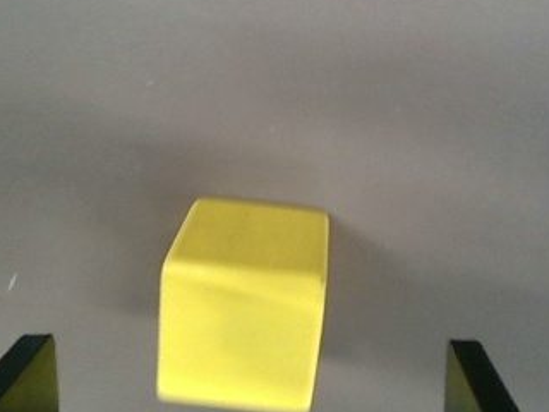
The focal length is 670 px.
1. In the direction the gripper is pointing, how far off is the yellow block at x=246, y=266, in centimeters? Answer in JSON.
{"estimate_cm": 4.1}
